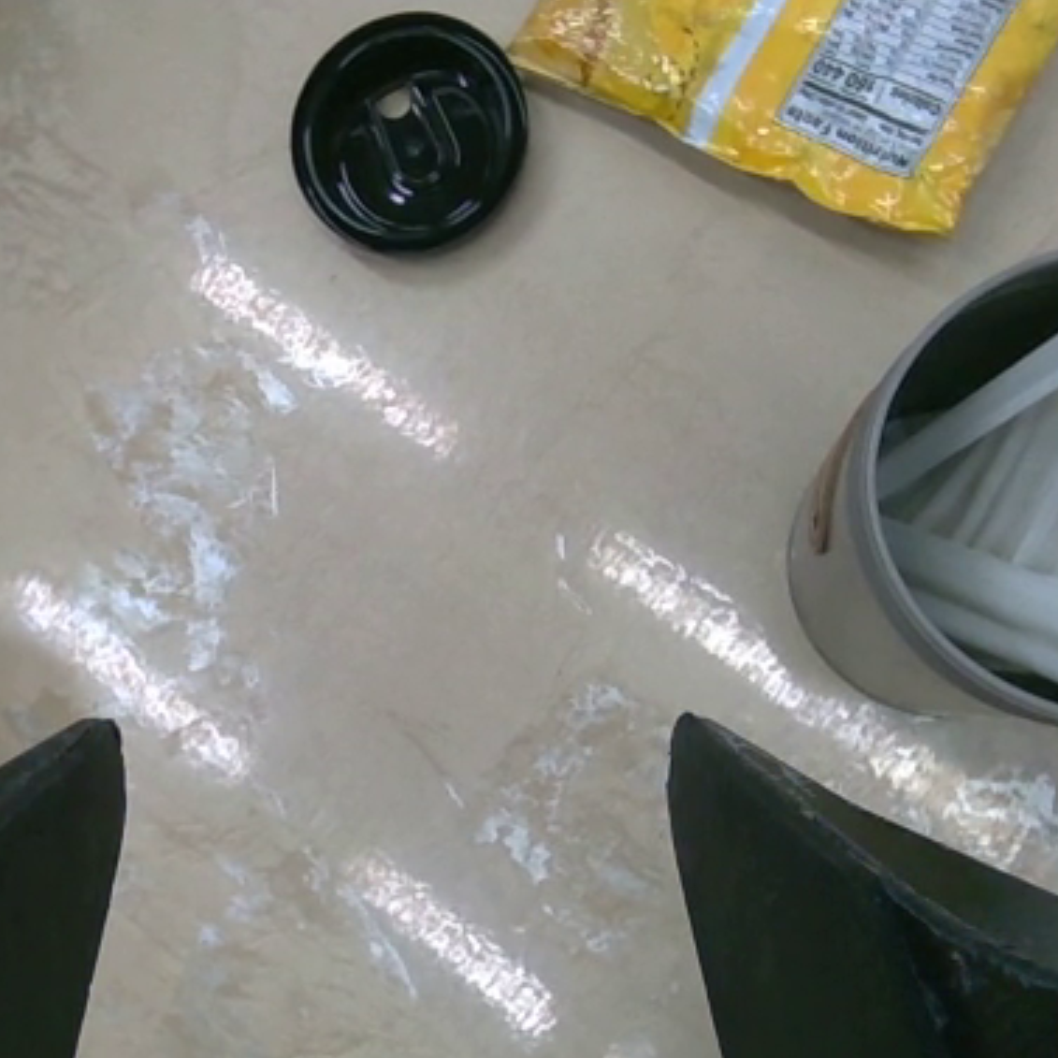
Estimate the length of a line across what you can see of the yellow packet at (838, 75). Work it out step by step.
Physical size: about 16.0 cm
Edges: (551, 75), (1034, 75)
Apparent size = 1034 - 551 = 483 px
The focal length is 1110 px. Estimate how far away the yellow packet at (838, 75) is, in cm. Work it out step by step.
Distance from the camera = focal length * physical size / apparent size = 1110 * 16.0 / 483 = 36.8 cm
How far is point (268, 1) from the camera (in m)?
0.451
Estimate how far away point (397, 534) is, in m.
0.423
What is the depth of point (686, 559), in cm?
39.8
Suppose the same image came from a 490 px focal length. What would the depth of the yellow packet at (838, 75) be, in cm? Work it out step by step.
Distance from the camera = focal length * physical size / apparent size = 490 * 16.0 / 483 = 16.2 cm
